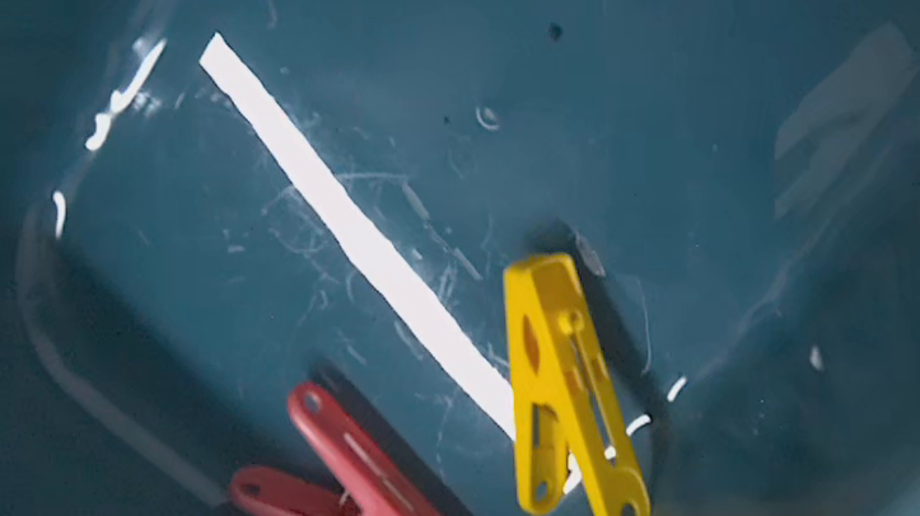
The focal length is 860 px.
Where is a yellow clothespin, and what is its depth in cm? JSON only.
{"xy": [568, 414], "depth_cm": 17.9}
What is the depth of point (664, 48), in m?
0.17
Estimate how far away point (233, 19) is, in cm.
17.5
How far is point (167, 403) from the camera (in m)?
0.20
